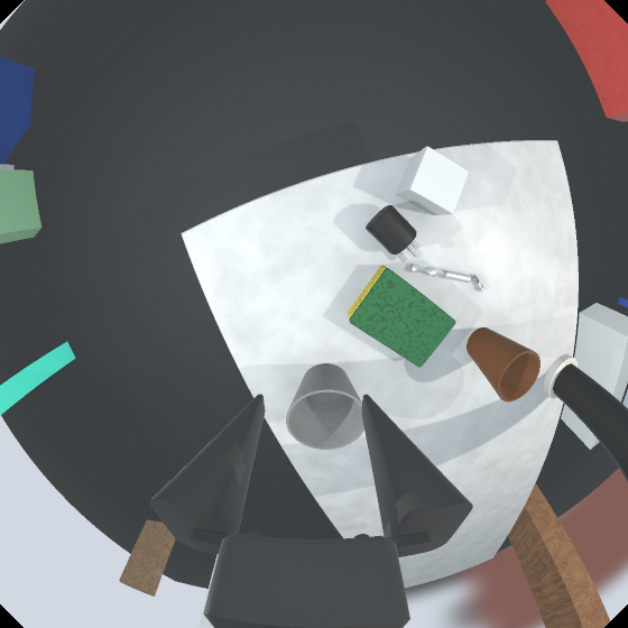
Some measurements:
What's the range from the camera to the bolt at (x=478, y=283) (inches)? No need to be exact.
12 in
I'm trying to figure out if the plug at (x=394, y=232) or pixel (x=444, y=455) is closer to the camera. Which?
The plug at (x=394, y=232)
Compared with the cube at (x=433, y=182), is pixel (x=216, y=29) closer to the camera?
Nope
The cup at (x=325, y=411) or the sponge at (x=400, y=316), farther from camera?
The cup
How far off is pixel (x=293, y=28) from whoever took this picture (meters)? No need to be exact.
0.60 m
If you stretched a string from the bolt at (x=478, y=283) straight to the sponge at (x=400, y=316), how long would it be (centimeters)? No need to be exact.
12 cm
